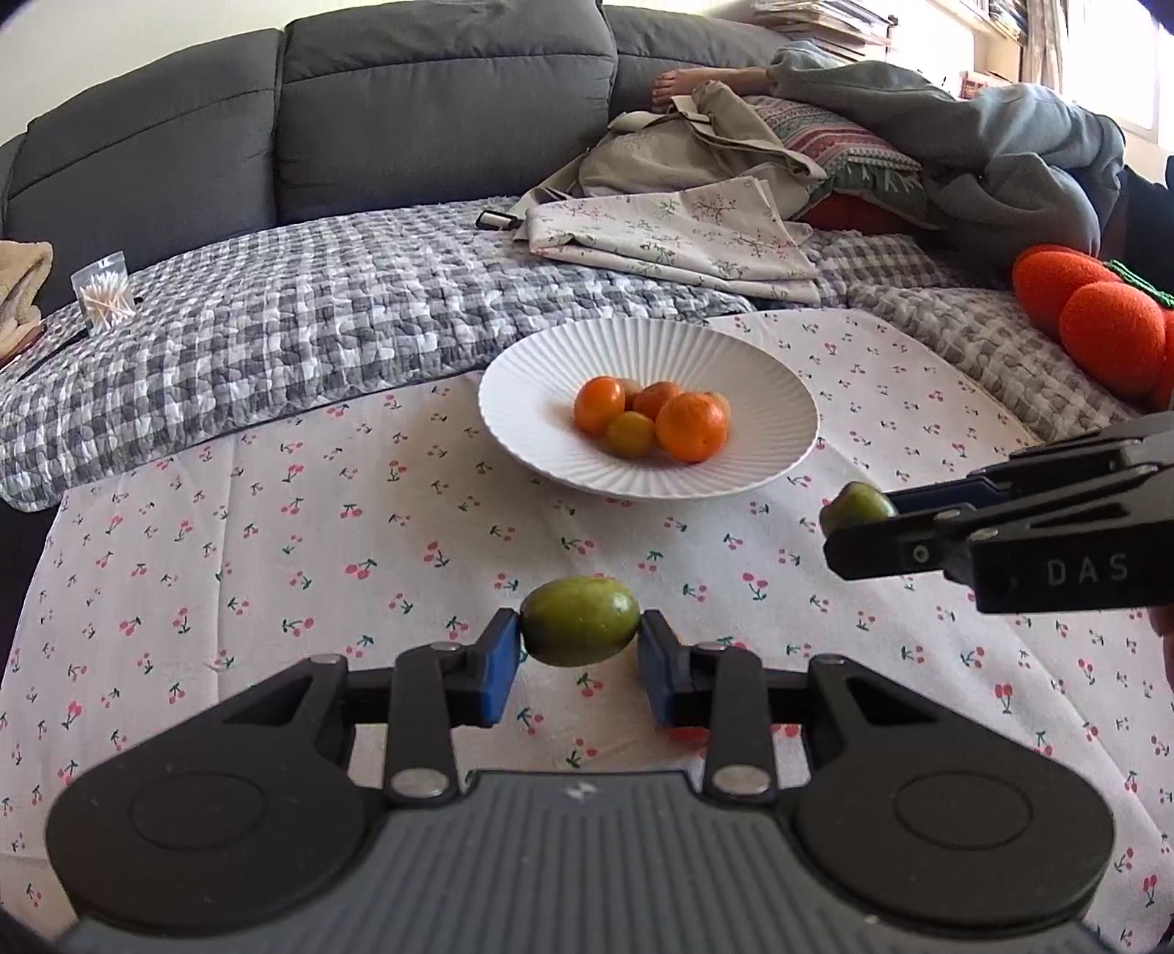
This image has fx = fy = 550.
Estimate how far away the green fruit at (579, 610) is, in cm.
14.7
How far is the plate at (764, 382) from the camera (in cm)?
33.6
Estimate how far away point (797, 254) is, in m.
0.52
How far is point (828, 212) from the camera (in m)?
0.65
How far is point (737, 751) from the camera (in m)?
0.07
